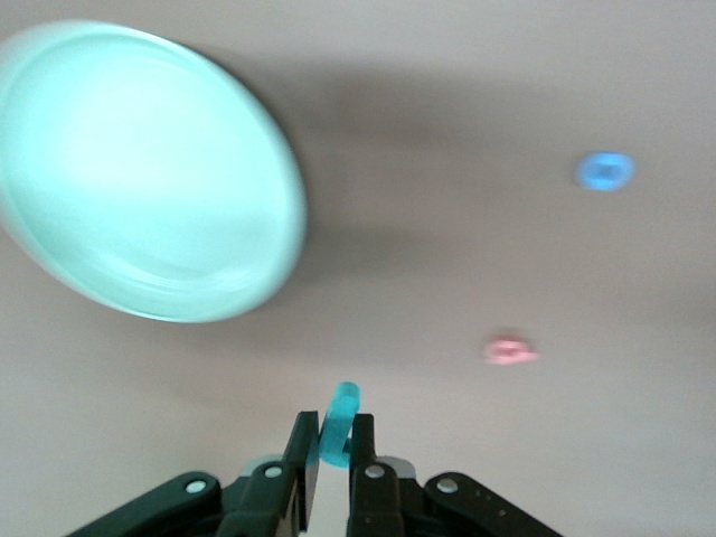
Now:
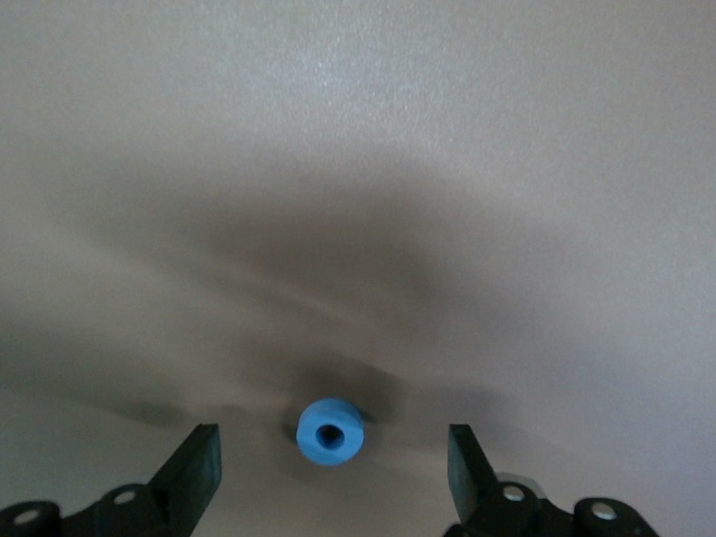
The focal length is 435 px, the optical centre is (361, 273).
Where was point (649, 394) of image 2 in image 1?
out of view
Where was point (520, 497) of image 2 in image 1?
on the gripper
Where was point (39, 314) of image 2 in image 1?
[426, 146]
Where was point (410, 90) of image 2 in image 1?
out of view
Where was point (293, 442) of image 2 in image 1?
[575, 183]
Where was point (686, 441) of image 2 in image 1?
out of view
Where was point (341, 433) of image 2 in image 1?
[606, 167]
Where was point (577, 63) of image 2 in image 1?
out of view
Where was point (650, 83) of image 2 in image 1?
out of view
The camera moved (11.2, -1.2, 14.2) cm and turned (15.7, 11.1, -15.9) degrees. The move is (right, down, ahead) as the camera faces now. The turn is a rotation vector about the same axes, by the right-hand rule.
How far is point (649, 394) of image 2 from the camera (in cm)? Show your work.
Match in image 1: out of view, so can't triangulate
Estimated depth ≈ 17.1 cm
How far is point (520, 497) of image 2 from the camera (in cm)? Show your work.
Match in image 1: it moves with the camera, so can't triangulate
Estimated depth ≈ 10.4 cm
